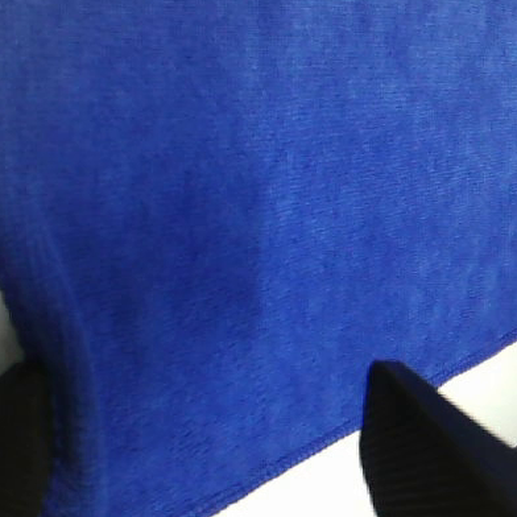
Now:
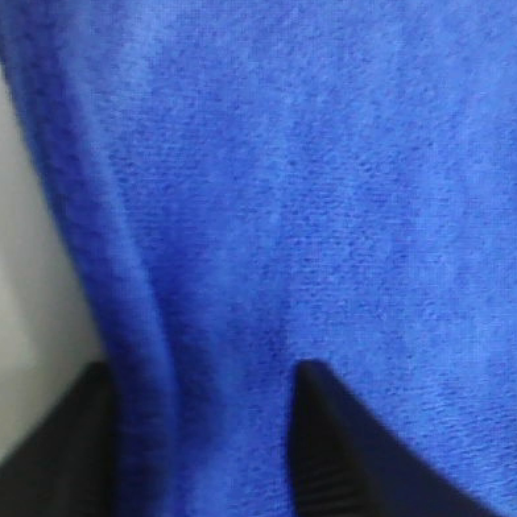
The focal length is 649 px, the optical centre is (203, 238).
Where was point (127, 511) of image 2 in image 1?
moved
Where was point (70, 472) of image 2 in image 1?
on the gripper
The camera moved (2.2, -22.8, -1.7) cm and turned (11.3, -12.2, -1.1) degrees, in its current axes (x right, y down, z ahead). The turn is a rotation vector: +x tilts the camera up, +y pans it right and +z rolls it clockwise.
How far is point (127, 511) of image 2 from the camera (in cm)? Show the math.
Match in image 1: it moved, so can't triangulate
Depth ≈ 11.1 cm
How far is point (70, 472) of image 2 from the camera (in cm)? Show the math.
Match in image 1: it moves with the camera, so can't triangulate
Depth ≈ 8.1 cm
